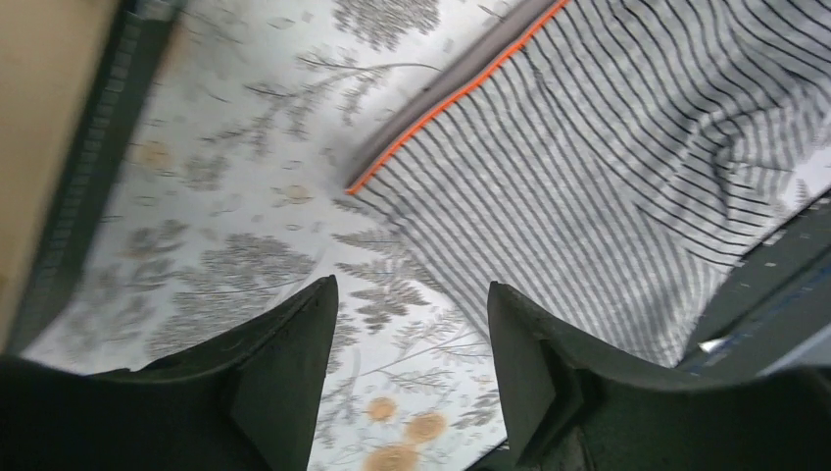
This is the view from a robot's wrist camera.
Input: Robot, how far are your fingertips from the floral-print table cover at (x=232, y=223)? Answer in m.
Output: 0.115
